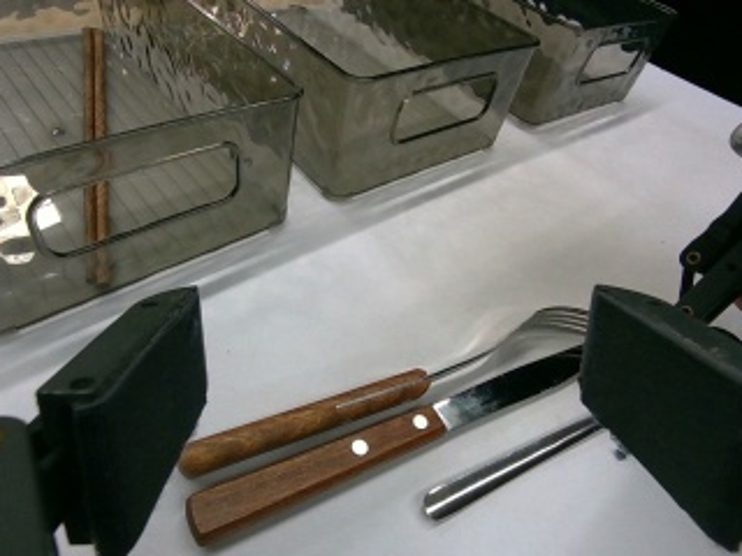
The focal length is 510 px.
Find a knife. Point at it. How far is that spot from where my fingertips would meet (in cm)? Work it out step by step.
Where the fingertips would meet: at (397, 311), depth ≈ 11.4 cm
Knife: at (351, 459), depth ≈ 18.2 cm
Forward = object depth − fingertip depth = 18.2 − 11.4 = 6.8 cm
Right of the fingertips ≈ -1.1 cm
Down from the fingertips ≈ 5.8 cm
Distance = √(forward² + right² + down²) = √(6.8² + (-1.1)² + 5.8²) = 9.0 cm
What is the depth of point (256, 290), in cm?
24.0
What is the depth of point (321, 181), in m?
0.292
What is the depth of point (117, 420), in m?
0.064
